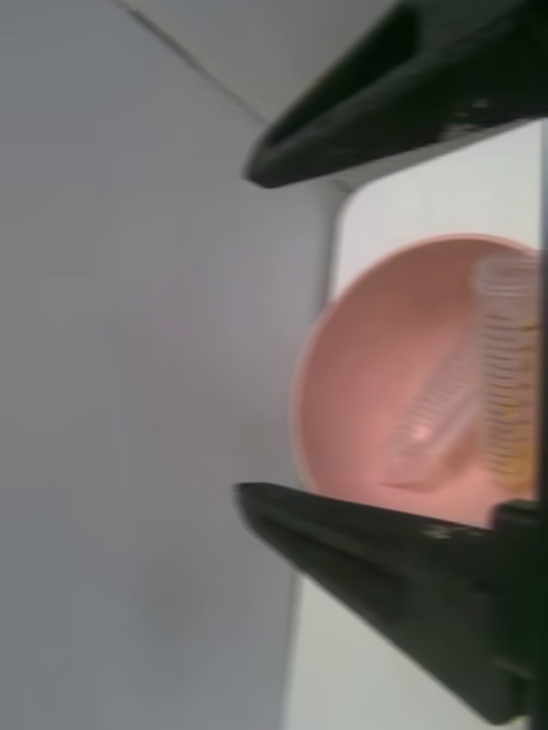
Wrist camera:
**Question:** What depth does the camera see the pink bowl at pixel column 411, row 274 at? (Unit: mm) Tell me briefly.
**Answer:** About 250 mm.

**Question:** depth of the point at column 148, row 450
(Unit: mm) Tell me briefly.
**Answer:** Approximately 259 mm.

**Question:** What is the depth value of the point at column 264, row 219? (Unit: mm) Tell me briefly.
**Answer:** Estimated at 336 mm.

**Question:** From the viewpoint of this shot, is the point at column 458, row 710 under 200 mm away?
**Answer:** No

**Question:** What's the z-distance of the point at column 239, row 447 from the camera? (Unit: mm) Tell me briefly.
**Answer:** Depth: 303 mm.

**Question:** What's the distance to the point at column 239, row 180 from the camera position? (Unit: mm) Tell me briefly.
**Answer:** The camera is 323 mm from the point at column 239, row 180.

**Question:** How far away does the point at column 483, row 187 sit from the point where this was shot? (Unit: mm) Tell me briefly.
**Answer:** 309 mm, roughly.

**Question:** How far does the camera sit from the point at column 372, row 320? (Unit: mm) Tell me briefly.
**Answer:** Somewhere near 270 mm.

